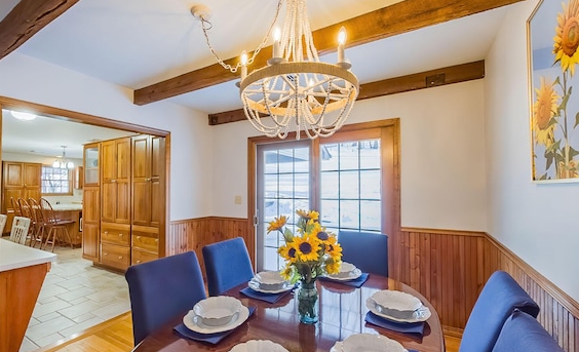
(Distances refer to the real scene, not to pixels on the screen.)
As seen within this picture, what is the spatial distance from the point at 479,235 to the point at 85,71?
3.67 meters

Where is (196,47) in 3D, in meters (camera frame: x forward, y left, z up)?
(2.02, 0.70, 0.95)

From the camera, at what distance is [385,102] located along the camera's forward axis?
8.99 ft

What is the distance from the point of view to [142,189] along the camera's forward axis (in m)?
3.66

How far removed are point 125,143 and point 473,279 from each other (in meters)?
4.48

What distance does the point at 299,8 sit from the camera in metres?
1.30

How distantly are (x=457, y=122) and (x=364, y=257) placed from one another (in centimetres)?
144

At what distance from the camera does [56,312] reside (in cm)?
269

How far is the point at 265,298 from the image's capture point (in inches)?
56.5

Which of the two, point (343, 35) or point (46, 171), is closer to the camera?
point (343, 35)

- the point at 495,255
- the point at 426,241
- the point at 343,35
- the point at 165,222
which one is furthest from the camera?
the point at 165,222

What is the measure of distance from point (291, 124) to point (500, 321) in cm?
254

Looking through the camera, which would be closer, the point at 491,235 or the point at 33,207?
the point at 491,235

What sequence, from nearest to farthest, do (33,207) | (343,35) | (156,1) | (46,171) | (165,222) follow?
(343,35)
(156,1)
(165,222)
(33,207)
(46,171)

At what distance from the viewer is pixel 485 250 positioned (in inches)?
91.1

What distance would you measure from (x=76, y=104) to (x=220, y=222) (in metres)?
2.07

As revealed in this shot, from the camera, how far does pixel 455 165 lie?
245cm

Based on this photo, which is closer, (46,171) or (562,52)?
(562,52)

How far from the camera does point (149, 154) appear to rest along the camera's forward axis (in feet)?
11.8

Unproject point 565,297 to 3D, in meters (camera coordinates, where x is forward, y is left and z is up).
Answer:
(1.11, -1.07, -0.47)

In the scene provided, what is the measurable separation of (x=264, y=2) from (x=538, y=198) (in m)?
1.72

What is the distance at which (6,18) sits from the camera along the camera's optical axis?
1536 millimetres

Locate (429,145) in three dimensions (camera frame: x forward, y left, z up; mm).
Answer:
(2545, -1257, 274)
